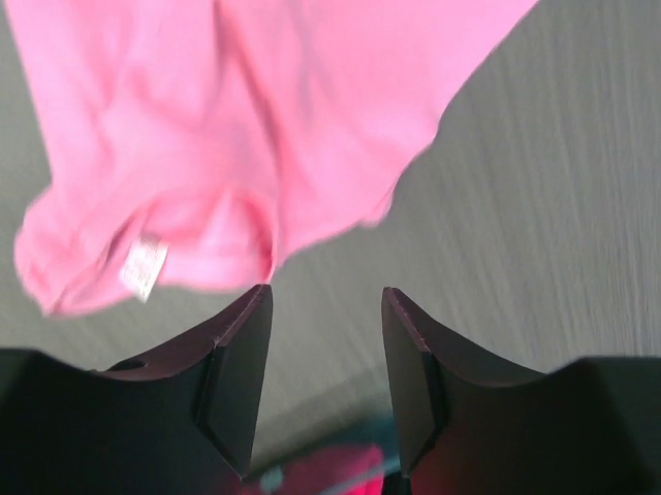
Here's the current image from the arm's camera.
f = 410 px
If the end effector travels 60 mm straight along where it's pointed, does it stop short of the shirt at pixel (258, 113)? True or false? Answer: True
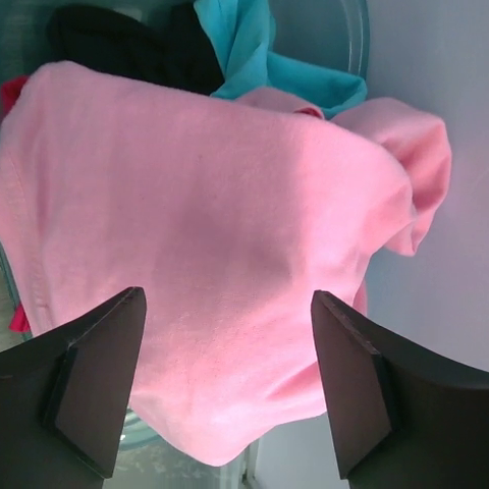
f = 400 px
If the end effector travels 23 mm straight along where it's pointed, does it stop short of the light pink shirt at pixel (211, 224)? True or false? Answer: True
